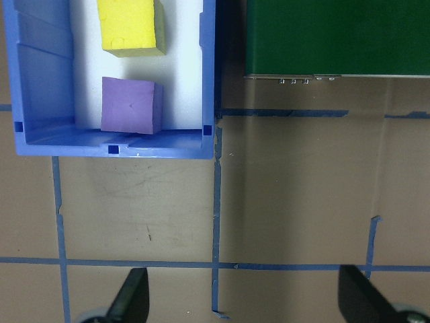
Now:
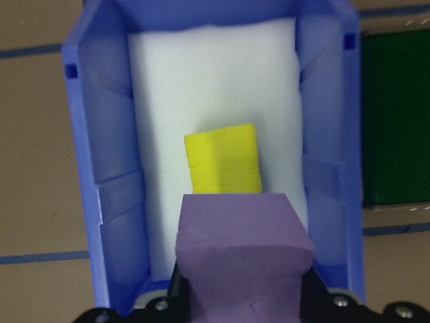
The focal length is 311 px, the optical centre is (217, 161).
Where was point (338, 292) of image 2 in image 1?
on the gripper
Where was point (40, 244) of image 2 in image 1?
[6, 104]
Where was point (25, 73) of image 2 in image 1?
out of view
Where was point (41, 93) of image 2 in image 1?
out of view
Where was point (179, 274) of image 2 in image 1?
on the gripper
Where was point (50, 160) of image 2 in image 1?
hidden
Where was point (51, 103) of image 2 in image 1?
out of view
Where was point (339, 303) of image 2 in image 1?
on the gripper
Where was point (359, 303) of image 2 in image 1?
on the gripper
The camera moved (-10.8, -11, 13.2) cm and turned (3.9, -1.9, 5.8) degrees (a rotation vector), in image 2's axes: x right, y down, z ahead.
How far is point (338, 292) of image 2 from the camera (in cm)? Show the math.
Same point in image 1: it moves with the camera, so can't triangulate
Depth ≈ 11.5 cm
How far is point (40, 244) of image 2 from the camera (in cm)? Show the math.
Same point in image 1: (6, 104)
Lens distortion: small
Corrected for the turn = (6, 104) rotated by (-3.9, 1.9, -5.8) degrees = (19, 147)
Parallax in y = 147 - 244 = -97 px
Pixels from centre = 147 - 161 = -14 px
Depth = (focal length × move down - pixels from centre × move ahead) / parallax = (311 × (-11) - (-14) × 13.2) / (-97) = (-3421 - (-184.8)) / (-97) = -3236.2 / (-97) = 33.4 cm
